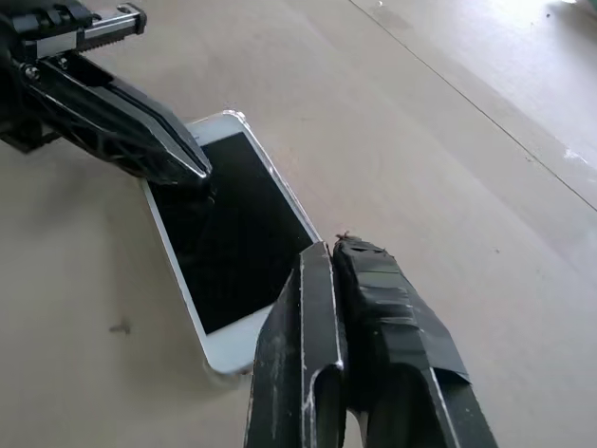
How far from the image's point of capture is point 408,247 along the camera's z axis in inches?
6.13

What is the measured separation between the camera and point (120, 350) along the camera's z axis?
5.12 inches

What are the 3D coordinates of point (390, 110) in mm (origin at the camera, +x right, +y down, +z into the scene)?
(50, -61, 201)

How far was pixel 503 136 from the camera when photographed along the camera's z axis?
7.70 inches

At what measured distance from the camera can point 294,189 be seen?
16.8cm

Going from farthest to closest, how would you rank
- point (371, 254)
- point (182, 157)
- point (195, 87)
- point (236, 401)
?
point (195, 87), point (182, 157), point (236, 401), point (371, 254)

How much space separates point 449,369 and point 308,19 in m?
0.245

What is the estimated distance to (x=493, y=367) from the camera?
13.3 centimetres

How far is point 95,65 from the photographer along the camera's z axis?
0.156 meters

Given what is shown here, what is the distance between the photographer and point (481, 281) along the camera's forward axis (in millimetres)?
150

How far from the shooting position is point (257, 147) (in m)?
0.180

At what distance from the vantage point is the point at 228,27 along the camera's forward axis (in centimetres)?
23.5

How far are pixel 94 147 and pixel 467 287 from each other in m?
0.160

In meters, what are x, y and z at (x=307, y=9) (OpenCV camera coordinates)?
(0.006, -0.145, 0.250)

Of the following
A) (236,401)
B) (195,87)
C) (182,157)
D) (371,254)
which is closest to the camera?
(371,254)

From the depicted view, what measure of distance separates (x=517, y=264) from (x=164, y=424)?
14.7 centimetres

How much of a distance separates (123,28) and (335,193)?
0.427 feet

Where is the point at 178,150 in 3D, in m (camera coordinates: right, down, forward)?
(-0.049, -0.030, 0.154)

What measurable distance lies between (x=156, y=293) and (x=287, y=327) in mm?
92

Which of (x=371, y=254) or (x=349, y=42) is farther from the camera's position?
(x=349, y=42)

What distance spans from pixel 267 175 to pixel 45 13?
10.6 centimetres

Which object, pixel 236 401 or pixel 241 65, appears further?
pixel 241 65

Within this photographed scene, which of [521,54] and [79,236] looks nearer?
[79,236]
